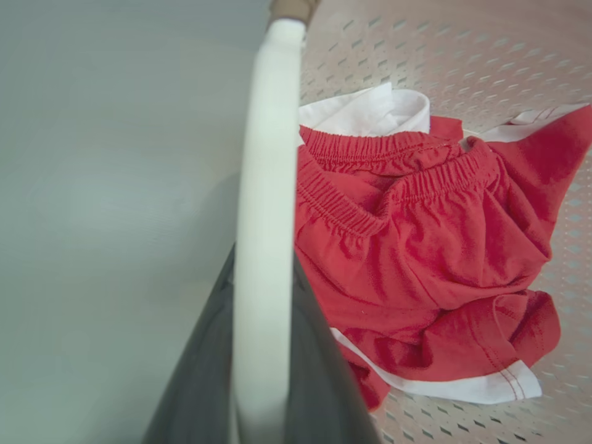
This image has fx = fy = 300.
So how far away from us is the spot at pixel (198, 202) in this picture in cm?
21.0

So how far away from us is the spot at pixel (454, 411) in this picture in cm?
19.1

So how far away from us is the spot at pixel (0, 154) in this picture in cm?
16.9

So how far away from us is the spot at pixel (550, 290) in this picture in cm?
26.0

So how far away from us is the spot at pixel (547, 151) in this picture in cm?
23.2

So how far away from us is the spot at pixel (97, 274) in this picture in cm?
18.4

